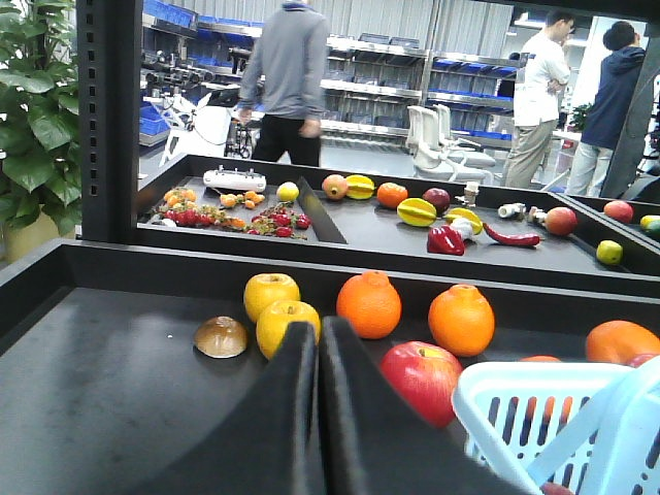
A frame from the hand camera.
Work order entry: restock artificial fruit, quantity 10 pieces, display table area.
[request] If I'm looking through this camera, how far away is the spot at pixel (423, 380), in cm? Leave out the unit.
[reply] 52.1
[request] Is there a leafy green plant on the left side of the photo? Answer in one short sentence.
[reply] Yes, there is a leafy green plant on the left.
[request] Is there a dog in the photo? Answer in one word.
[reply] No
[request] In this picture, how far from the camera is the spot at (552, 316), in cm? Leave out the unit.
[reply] 80.7
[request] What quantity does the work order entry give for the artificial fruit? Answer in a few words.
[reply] 10 pieces
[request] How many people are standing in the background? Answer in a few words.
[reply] Three people
